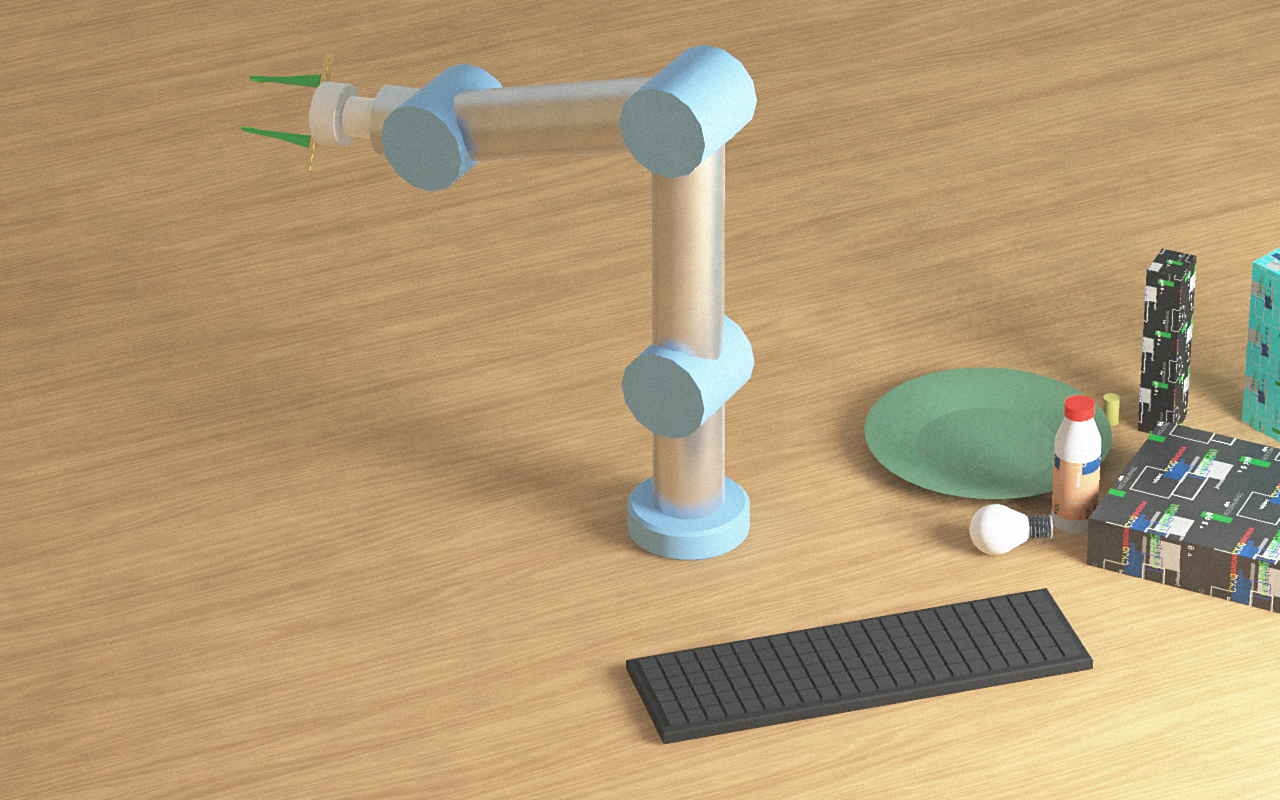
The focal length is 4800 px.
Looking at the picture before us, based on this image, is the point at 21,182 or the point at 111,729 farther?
the point at 21,182

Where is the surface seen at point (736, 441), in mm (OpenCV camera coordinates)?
(101, 43, 5016)

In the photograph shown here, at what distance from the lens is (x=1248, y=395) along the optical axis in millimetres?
5014

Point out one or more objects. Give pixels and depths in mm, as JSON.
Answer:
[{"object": "keyboard", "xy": [856, 665], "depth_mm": 4638}, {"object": "cap", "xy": [1111, 408], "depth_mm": 5025}]

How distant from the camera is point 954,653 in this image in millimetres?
4654

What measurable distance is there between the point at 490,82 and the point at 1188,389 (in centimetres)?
81.5

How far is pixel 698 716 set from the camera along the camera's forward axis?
179.87 inches

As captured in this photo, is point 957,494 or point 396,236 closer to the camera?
point 957,494

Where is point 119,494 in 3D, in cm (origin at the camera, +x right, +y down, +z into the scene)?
(-53.6, 9.7, 493.9)

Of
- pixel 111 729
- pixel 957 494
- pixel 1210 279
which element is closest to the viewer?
pixel 111 729

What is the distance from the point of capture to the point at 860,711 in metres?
4.603

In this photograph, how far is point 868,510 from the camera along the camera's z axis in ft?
16.083

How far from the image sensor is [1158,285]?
16.164 ft

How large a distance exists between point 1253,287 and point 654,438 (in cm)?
65.3

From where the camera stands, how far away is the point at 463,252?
535.6cm

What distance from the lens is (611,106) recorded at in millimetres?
4639

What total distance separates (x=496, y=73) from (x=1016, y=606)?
127.5 centimetres

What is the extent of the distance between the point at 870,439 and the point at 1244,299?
52.7 centimetres
